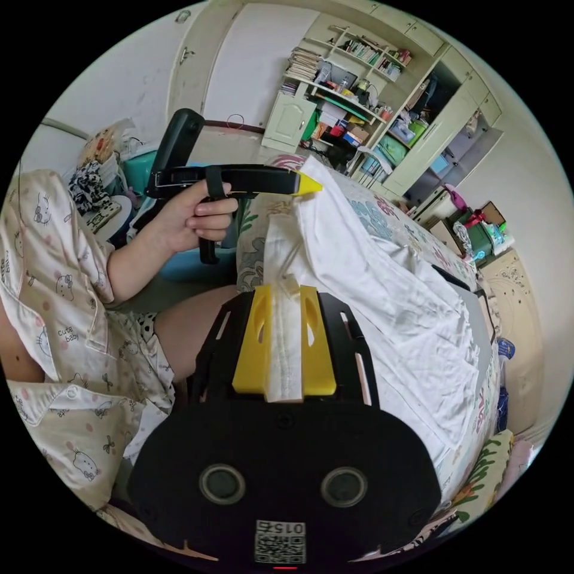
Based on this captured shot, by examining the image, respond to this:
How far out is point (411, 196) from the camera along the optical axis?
4.610 meters

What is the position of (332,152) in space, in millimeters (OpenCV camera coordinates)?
(1418, -4315, 4103)

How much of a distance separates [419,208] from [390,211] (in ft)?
15.613

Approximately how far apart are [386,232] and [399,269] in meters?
0.396

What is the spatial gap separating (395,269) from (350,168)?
182.00 inches

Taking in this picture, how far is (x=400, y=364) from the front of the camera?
0.425 meters

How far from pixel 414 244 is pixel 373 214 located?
1.389 feet

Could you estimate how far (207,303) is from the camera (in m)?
0.827

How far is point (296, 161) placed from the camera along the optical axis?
873 millimetres

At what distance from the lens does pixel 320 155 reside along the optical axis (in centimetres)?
442.0

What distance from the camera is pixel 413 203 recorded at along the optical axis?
4.572 meters

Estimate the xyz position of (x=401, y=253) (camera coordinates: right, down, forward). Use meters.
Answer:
(0.596, -0.196, 0.743)

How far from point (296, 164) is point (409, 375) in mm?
1148

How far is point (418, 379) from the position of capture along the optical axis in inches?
16.72

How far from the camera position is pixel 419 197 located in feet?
14.124

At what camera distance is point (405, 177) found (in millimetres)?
3879

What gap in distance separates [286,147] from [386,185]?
3.381 meters

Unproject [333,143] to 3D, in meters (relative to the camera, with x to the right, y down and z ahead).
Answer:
(1.457, -4.619, 3.940)
